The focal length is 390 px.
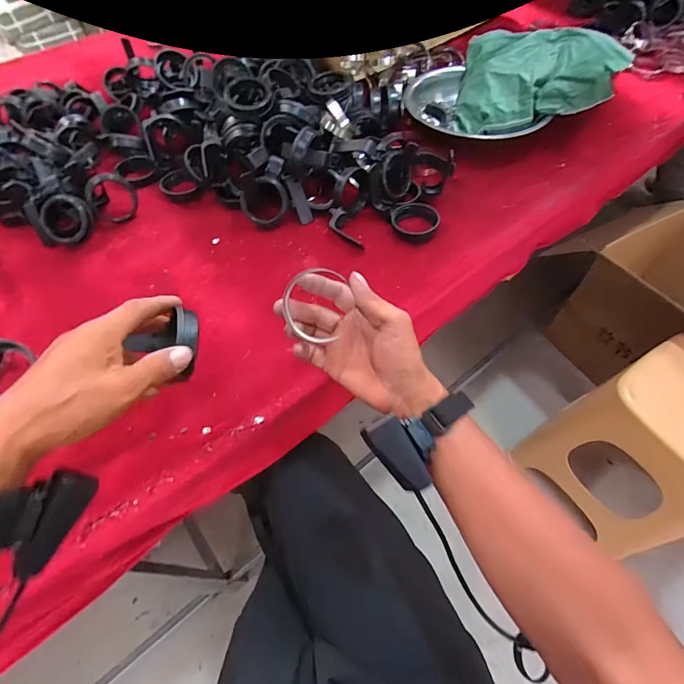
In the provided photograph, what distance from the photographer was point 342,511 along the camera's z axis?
0.461 meters

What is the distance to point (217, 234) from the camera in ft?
1.983

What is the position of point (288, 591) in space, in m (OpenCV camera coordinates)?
(-0.064, 0.296, 0.466)

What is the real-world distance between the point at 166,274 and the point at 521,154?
0.603 meters

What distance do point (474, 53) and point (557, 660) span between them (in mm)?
896

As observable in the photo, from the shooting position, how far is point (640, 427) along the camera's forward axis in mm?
707

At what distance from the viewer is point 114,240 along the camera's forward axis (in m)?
0.603

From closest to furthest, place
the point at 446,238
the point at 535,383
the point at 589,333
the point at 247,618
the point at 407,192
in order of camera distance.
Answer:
1. the point at 247,618
2. the point at 446,238
3. the point at 407,192
4. the point at 589,333
5. the point at 535,383

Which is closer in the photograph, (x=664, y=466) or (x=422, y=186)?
(x=422, y=186)

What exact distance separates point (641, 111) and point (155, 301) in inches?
32.52

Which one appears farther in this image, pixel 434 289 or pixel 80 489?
pixel 434 289

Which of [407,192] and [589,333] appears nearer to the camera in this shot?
[407,192]

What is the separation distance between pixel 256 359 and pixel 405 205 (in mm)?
328

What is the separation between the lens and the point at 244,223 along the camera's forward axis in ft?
2.020

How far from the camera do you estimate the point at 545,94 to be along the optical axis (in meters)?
0.635

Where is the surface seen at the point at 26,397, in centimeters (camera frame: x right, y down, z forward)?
(-20.6, 3.6, 25.6)

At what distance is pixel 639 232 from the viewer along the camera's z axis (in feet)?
3.740

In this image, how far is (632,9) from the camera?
0.802m

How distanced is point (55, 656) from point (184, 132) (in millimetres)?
1179

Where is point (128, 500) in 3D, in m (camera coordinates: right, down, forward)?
(-0.212, 0.158, 0.391)

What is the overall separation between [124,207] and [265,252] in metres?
0.273

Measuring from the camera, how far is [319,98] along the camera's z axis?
2.078 feet

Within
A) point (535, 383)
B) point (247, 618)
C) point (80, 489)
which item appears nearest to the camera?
point (80, 489)
